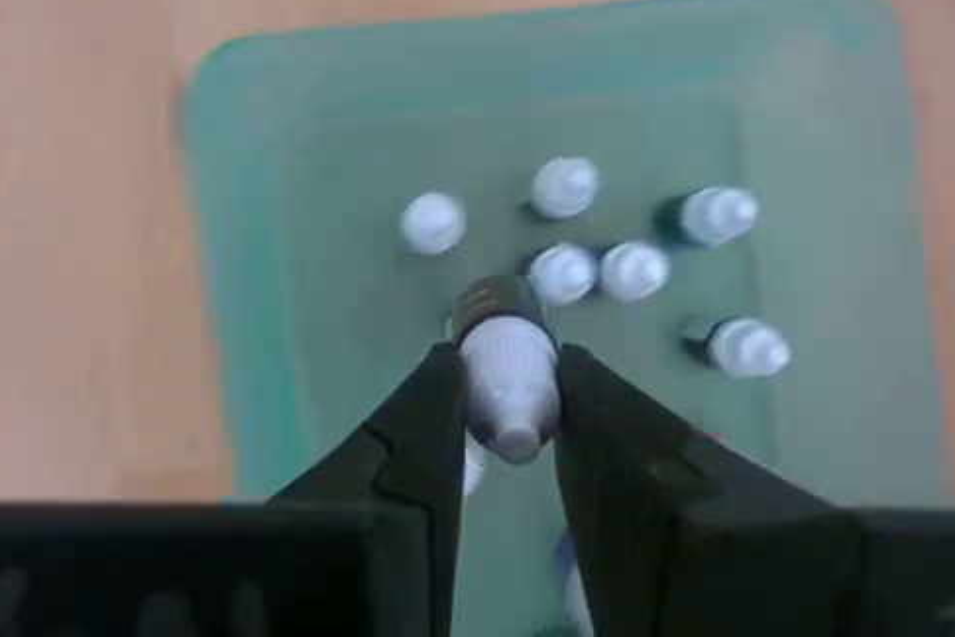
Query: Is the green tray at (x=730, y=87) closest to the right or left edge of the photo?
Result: Right.
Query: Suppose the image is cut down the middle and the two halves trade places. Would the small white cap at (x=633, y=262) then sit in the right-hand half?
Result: No.
